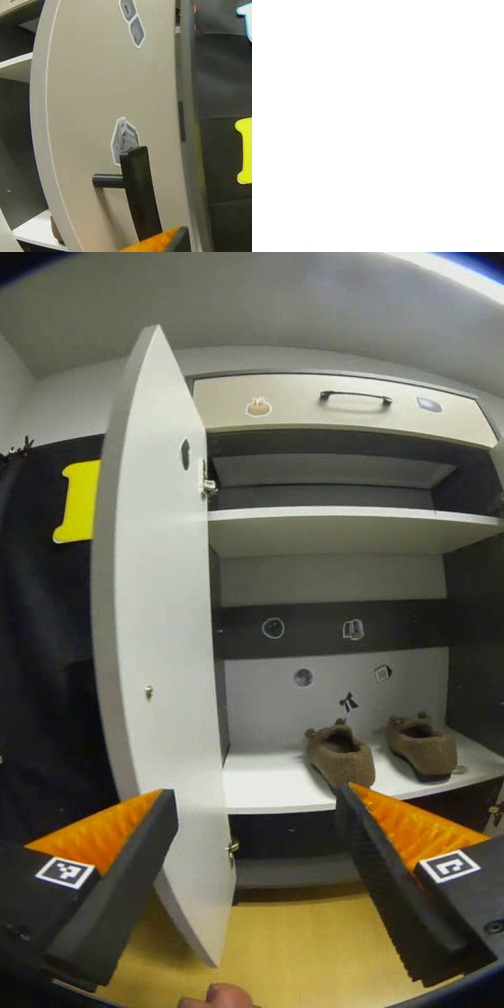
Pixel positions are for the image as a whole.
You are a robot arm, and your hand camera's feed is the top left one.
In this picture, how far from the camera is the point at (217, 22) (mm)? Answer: Somewhere near 900 mm.
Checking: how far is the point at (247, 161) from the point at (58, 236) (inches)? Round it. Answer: 32 in or so.
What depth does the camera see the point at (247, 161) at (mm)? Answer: The point at (247, 161) sits about 886 mm away.
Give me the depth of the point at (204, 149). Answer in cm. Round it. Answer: Looks like 91 cm.
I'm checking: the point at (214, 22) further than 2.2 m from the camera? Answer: No
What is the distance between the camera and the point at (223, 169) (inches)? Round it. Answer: Looks like 35 in.
